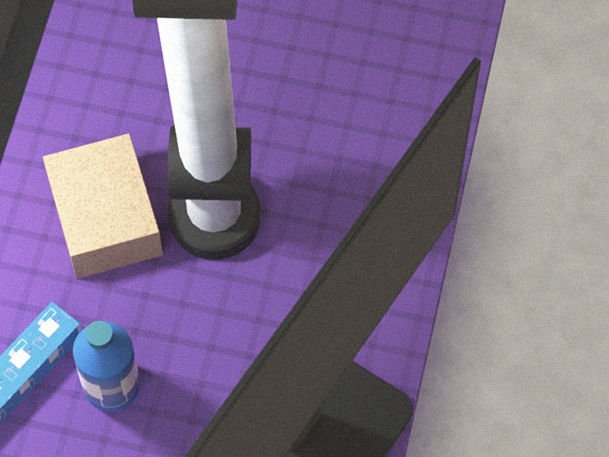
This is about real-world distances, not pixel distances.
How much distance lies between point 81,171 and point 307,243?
0.292 metres

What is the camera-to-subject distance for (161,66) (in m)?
2.599

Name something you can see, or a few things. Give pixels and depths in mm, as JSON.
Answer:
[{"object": "bottle", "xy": [106, 365], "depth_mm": 2288}]

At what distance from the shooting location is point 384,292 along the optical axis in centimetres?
227.3

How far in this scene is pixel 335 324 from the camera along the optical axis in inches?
83.64

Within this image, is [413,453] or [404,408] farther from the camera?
[413,453]

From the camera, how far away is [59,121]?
2565mm

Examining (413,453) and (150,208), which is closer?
(150,208)

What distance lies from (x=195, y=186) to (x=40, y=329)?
26.4 centimetres

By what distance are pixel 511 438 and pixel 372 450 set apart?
3.046 ft

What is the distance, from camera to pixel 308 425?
2355 mm

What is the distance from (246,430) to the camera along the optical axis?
2.020m

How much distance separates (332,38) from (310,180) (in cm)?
20.7

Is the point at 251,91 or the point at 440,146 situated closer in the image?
the point at 440,146

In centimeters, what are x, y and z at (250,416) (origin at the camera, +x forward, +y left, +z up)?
(200.3, 5.4, -18.7)

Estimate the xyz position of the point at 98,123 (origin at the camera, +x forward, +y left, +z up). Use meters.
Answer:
(2.564, 0.263, 0.134)

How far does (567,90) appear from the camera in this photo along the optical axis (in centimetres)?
352.9

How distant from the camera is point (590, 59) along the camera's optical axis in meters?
3.555
